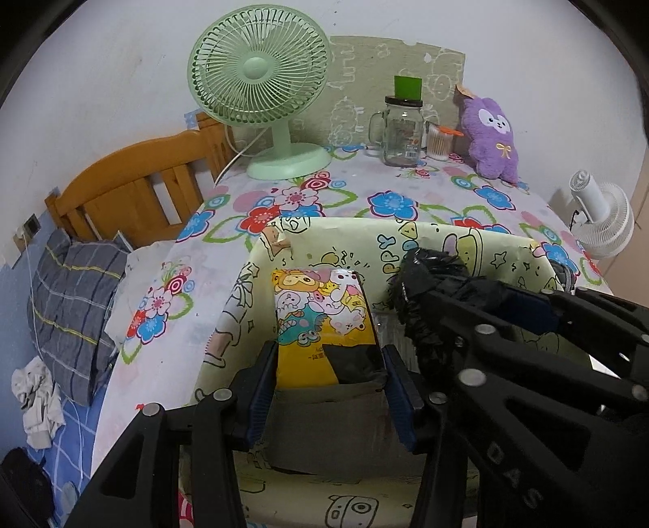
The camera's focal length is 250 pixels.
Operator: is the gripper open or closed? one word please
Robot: open
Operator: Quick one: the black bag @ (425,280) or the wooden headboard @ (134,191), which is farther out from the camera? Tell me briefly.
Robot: I'd go with the wooden headboard.
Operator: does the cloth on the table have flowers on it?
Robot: yes, it's printed with colorful flowers.
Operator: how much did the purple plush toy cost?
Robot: can't tell from the photo
